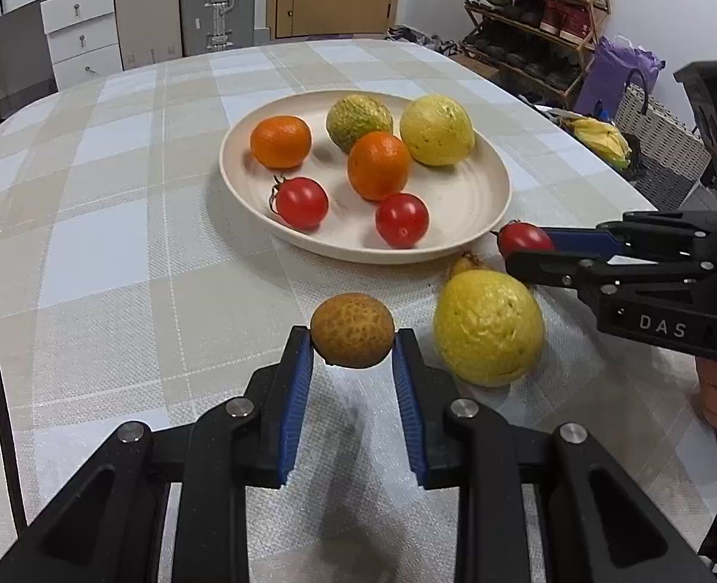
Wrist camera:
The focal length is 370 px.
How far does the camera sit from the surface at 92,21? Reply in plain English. The range from the camera to the surface at 92,21 is 109.3 centimeters.
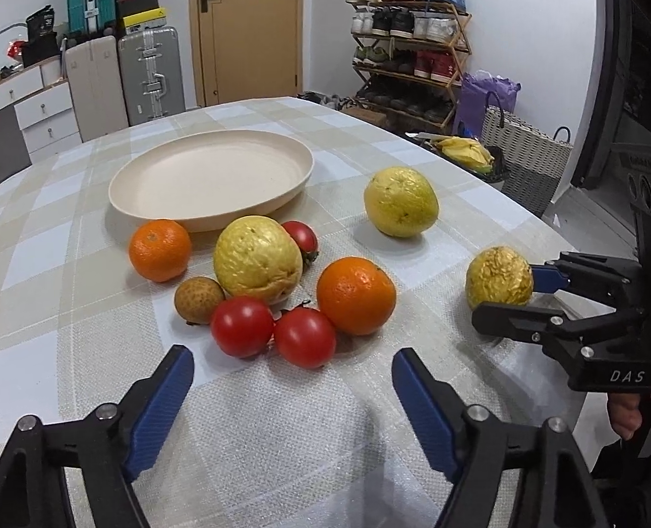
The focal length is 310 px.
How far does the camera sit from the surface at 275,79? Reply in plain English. The range from the camera to the surface at 275,79 is 254.7 centimeters.
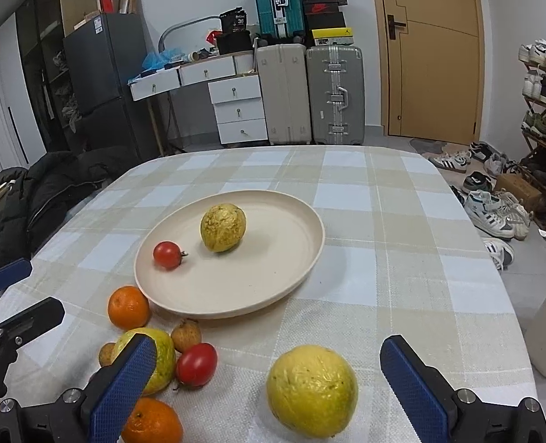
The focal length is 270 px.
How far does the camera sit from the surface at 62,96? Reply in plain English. The range from the camera to the surface at 62,96 is 185.5 centimeters.
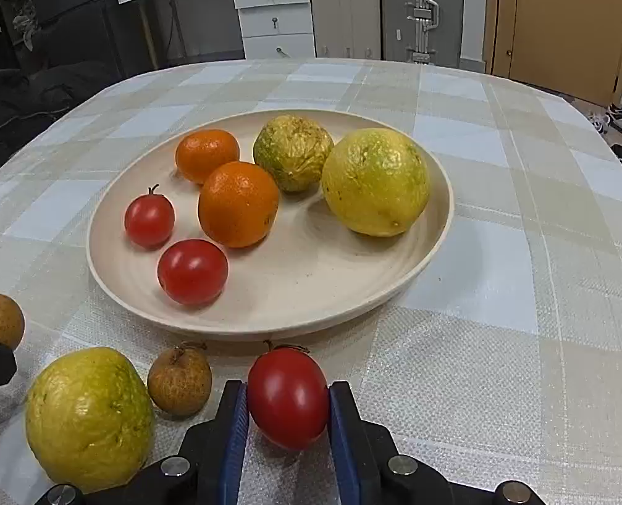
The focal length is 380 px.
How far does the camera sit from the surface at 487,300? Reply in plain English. The range from the camera to the surface at 487,300 is 16.8 centimeters.
